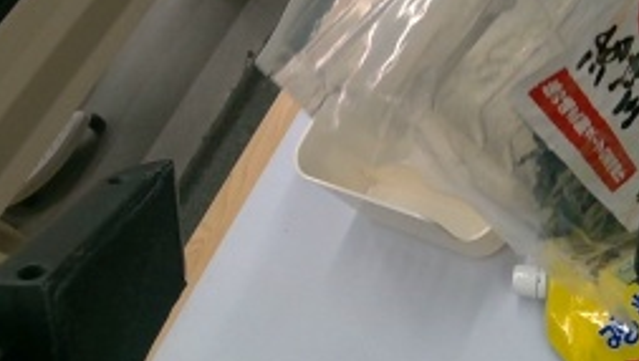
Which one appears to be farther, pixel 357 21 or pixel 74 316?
pixel 357 21

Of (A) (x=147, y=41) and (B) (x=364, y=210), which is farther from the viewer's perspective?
(A) (x=147, y=41)

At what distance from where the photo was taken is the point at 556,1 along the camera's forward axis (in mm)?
141

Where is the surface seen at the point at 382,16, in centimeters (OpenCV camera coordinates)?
(1.6, -4.1, 13.6)

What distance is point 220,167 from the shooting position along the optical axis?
1.50 m

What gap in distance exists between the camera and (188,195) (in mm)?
1520

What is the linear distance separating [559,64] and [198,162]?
147.0 centimetres

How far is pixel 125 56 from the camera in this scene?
205.2 centimetres

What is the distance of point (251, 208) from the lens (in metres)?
0.52

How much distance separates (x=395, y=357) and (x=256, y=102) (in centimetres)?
124.5

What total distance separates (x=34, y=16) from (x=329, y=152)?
3.762ft

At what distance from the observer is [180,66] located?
1.84 metres

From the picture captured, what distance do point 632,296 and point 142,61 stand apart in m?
1.92

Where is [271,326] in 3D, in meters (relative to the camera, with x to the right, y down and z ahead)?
(-0.038, 0.116, 0.446)

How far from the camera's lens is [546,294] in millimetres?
334

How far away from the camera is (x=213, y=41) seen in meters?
1.81

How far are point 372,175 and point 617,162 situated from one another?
0.841ft

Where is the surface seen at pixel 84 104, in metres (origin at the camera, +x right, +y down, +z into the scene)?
(-0.848, -0.277, 2.022)

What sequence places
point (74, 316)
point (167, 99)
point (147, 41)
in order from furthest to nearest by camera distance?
1. point (147, 41)
2. point (167, 99)
3. point (74, 316)

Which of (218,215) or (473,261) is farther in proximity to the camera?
(218,215)

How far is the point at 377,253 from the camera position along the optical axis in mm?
426

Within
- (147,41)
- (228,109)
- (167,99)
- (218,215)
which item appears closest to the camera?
(218,215)

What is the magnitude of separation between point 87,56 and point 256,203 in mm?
1065
